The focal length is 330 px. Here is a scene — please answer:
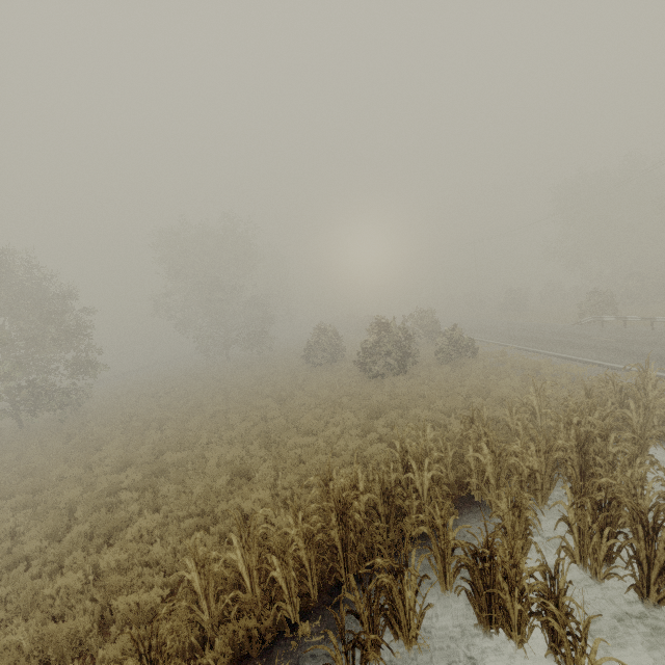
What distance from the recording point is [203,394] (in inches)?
941

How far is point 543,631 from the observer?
4555 millimetres

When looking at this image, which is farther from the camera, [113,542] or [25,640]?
[113,542]

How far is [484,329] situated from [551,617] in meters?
30.9

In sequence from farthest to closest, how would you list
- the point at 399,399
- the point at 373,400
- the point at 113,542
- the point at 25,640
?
1. the point at 373,400
2. the point at 399,399
3. the point at 113,542
4. the point at 25,640

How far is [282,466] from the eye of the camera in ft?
33.4

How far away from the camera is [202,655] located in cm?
518

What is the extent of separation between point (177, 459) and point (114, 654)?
7966 millimetres

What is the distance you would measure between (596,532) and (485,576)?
1.99m

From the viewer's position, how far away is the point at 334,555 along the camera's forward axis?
20.2 feet

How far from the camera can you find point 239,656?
510cm

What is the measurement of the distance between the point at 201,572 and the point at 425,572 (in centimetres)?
399

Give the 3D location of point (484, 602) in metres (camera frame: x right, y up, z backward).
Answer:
(2.21, -3.92, -4.84)

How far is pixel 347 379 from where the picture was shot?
2055 cm

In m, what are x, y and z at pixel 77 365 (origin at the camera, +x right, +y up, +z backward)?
(-17.18, -2.20, -22.39)

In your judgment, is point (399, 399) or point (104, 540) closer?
point (104, 540)

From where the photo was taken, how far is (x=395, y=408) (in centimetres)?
1494

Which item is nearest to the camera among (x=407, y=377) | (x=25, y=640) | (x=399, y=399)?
(x=25, y=640)

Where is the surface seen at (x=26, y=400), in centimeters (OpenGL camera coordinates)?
(-1806, -402, -1962)
